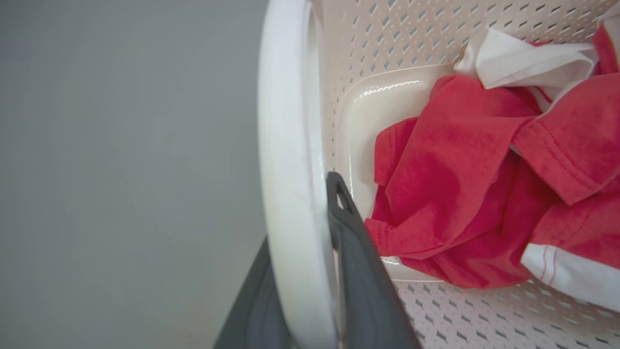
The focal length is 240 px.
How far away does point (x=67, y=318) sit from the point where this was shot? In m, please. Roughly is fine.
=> 0.33
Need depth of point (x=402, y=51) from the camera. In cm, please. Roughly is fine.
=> 20
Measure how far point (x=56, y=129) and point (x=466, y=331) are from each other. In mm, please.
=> 628
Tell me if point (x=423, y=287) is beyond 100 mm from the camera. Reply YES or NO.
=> YES.
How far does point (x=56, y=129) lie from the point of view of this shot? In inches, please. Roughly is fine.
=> 16
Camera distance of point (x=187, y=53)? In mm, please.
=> 421
